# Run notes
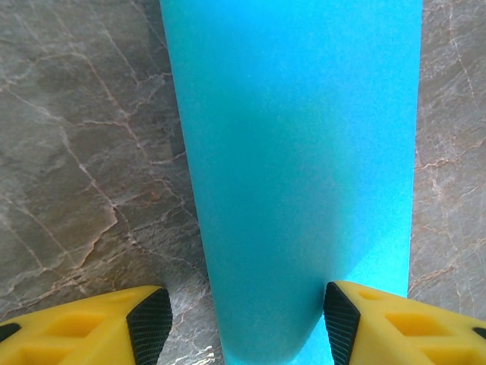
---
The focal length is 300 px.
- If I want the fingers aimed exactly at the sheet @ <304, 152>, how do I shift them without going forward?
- Right by 1.8 cm / up by 4.1 cm
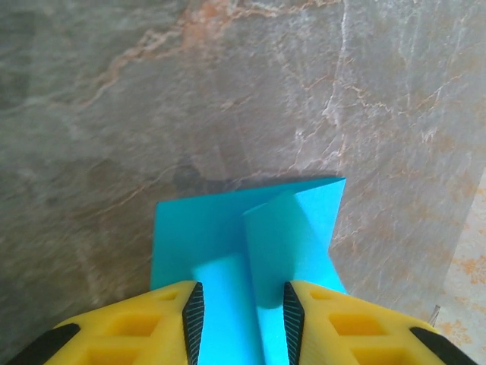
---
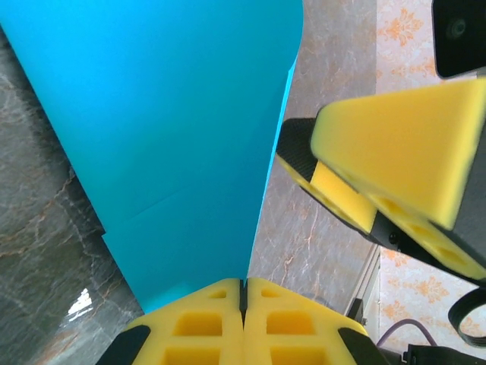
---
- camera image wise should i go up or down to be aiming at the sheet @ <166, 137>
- Up
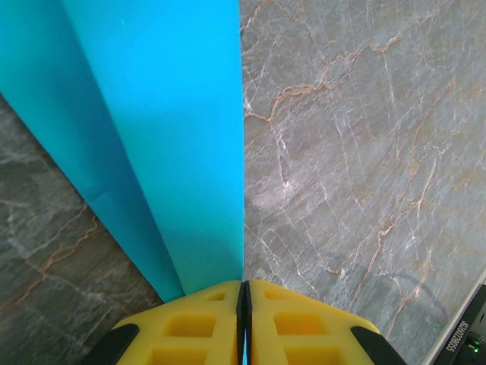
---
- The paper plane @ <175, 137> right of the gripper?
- No
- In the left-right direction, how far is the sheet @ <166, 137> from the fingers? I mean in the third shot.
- Left by 2.2 cm
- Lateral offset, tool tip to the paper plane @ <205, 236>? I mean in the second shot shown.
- Left by 1.1 cm
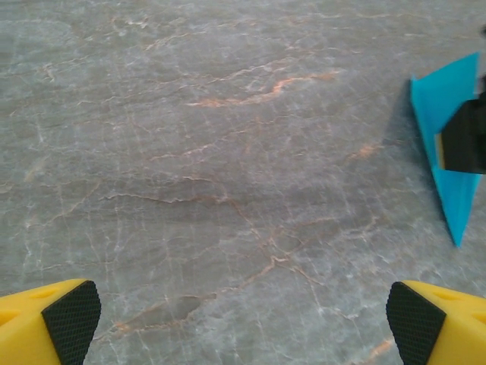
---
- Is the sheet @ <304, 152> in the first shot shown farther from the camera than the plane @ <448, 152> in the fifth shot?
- No
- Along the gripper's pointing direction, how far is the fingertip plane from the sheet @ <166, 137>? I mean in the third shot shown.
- Approx. 1.1 cm
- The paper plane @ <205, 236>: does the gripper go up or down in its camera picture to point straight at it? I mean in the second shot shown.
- Up
